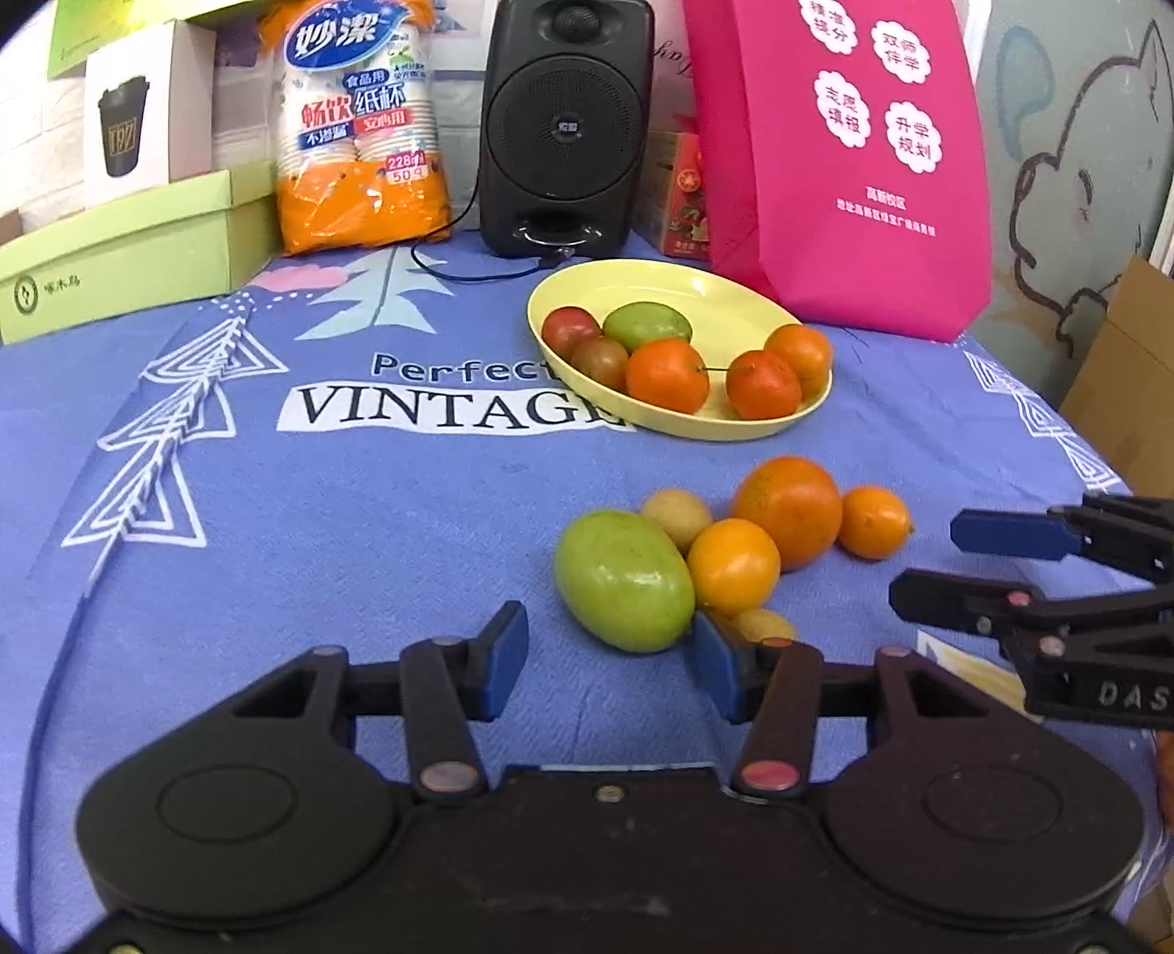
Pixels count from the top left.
If the black speaker located at [569, 71] tows the orange located at [789, 494] behind it, which way is the pair heading in the image, right or left?
=> Left
In a vertically flipped version of this photo, is the pink bag located at [845, 164] on the right or left?
=> Right
If the wrist turned the camera away from the orange located at [789, 494], would it be turning left or right?
=> Left
Would an on-camera flash light the black speaker located at [569, 71] more strongly than the green fruit located at [621, 577]?
=> No
In a top-to-bottom list of what's in the photo, would the black speaker located at [569, 71] be placed ahead of the orange located at [789, 494]?
=> Yes
